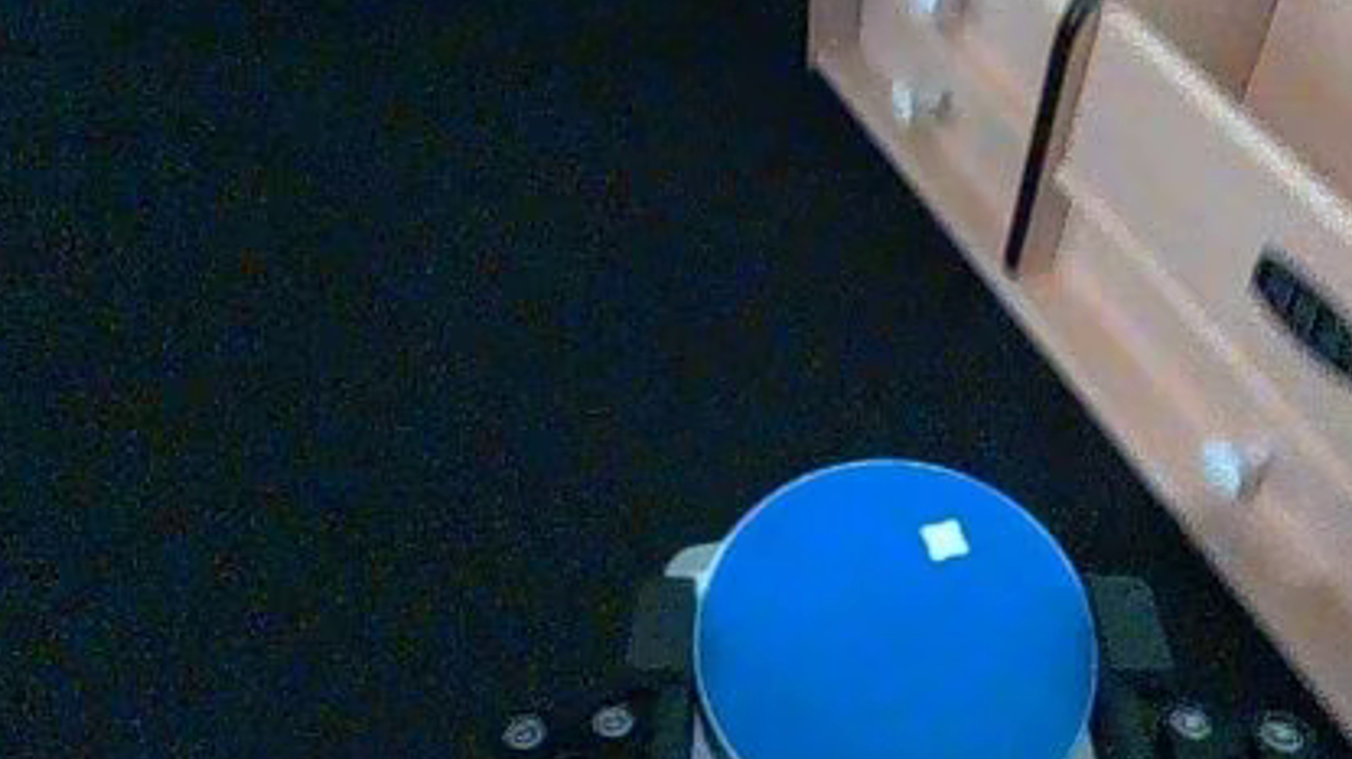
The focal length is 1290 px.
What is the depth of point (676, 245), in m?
0.345
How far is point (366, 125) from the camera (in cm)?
37.2
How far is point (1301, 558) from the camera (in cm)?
27.3
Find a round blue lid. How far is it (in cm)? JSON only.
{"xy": [894, 627], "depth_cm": 15.2}
